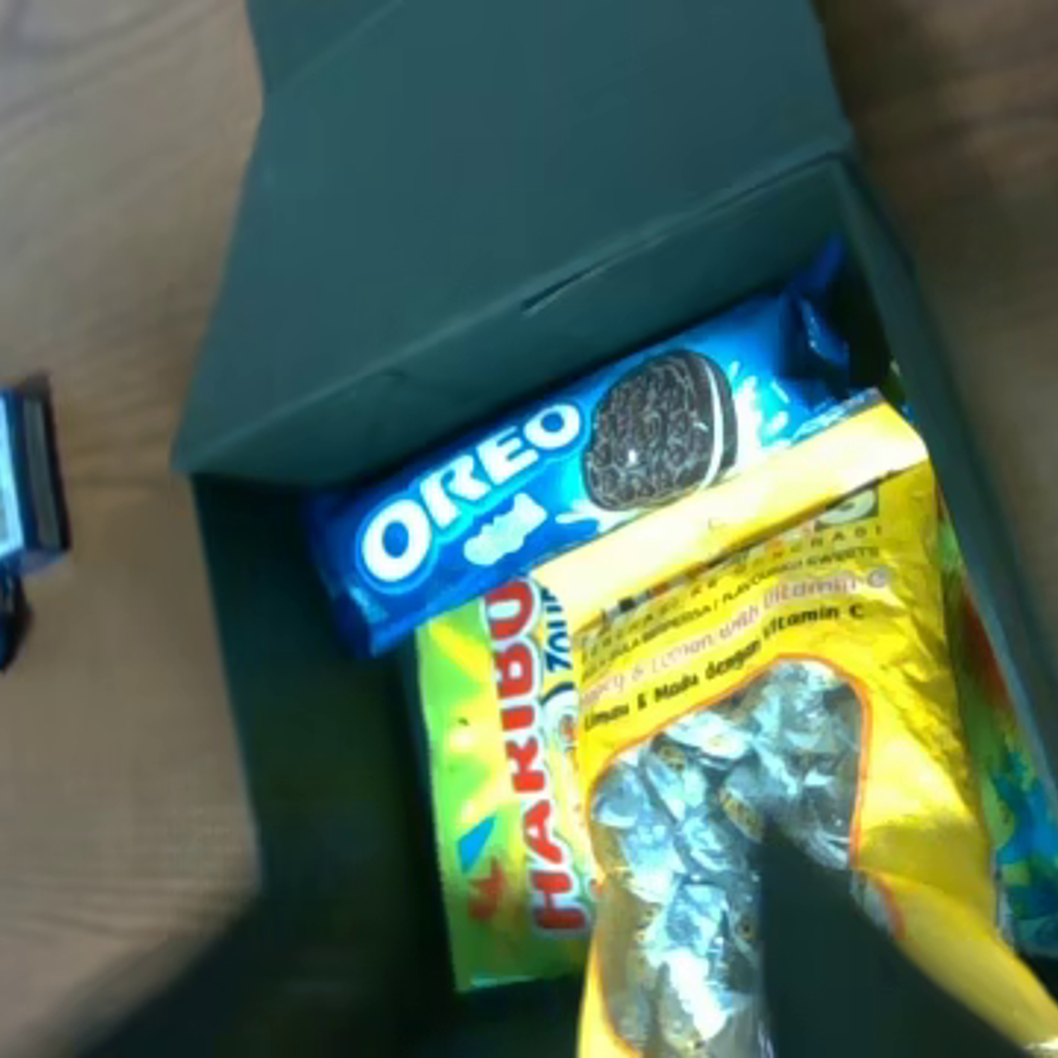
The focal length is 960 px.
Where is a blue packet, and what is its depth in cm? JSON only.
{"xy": [730, 392], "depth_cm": 22.3}
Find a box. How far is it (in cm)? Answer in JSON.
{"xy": [553, 171], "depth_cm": 23.8}
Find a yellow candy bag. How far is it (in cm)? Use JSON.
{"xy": [768, 686], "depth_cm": 20.8}
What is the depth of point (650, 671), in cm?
22.7
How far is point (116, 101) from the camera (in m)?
0.43
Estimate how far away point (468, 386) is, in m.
0.25
